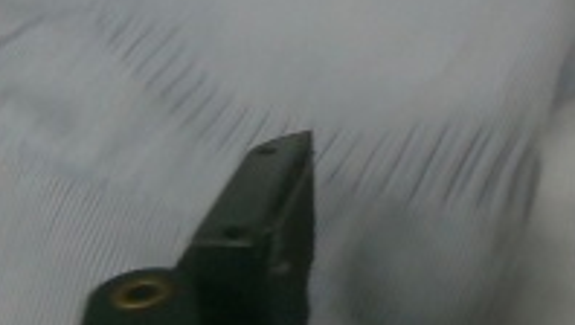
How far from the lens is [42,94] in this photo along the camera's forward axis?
0.199 meters

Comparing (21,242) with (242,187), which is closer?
(242,187)

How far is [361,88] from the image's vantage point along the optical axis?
6.83 inches

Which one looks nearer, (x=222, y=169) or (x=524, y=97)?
(x=524, y=97)

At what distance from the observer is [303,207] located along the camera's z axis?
92mm

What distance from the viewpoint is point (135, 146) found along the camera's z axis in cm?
18.5

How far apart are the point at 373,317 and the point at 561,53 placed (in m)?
0.085

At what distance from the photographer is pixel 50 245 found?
0.576ft

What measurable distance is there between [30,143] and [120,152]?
2.7 cm

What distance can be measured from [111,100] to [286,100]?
0.052 meters

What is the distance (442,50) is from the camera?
0.170 m

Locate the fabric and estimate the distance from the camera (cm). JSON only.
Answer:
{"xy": [210, 21], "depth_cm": 20.1}

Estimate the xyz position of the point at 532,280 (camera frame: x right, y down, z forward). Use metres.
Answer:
(0.061, 0.029, 0.150)

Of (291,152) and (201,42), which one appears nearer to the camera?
(291,152)

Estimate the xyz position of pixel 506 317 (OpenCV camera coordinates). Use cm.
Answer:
(5.3, 3.8, 14.6)

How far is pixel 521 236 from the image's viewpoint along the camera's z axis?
5.94 inches

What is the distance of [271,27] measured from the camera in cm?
19.4

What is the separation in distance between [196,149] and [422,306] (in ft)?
0.260
